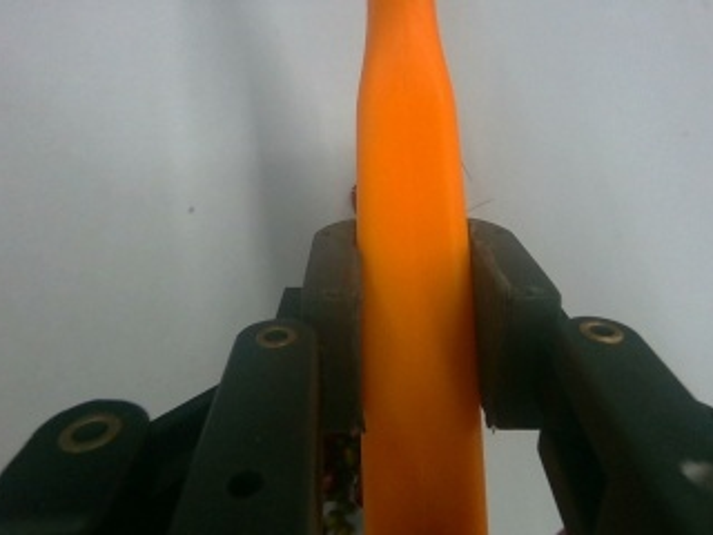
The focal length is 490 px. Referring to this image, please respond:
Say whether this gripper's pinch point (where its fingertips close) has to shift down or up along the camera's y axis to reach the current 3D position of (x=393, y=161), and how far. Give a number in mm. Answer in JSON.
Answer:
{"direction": "up", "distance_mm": 26}

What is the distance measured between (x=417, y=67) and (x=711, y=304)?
0.179m

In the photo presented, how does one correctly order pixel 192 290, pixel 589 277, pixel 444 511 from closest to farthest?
pixel 444 511 → pixel 192 290 → pixel 589 277

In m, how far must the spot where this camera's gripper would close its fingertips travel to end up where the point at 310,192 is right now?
0.066

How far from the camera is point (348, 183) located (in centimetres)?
16.8

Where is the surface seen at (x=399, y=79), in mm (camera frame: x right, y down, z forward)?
(8, -35, 90)

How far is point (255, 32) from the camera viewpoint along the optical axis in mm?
177

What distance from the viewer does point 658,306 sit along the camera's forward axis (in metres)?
0.186

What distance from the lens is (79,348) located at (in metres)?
0.133

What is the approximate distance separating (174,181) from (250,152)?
0.085 feet

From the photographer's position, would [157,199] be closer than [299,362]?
No

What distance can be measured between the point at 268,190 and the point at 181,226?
0.097ft

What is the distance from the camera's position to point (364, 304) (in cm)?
8.8

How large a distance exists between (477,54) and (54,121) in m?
0.158

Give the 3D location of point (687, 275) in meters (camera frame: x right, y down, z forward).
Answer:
(0.137, 0.003, 0.195)

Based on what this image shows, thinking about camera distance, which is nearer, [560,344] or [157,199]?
[560,344]

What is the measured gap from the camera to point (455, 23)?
0.203m

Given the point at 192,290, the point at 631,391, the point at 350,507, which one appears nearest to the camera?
the point at 631,391

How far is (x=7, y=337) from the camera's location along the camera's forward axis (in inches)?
5.10

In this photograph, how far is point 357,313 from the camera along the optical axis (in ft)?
0.255

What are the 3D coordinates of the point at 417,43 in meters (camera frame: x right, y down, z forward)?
(0.011, -0.042, 0.089)

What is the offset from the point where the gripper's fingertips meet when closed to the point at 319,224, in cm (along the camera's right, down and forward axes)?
(-2.5, -2.1, 4.9)

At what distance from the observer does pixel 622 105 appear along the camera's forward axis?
0.705ft

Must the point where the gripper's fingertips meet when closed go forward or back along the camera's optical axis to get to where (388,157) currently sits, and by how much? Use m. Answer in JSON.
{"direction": "back", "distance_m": 0.023}

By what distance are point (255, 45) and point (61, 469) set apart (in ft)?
0.519

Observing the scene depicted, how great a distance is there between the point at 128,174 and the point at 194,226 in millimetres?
26

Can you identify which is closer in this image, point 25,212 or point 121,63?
point 25,212
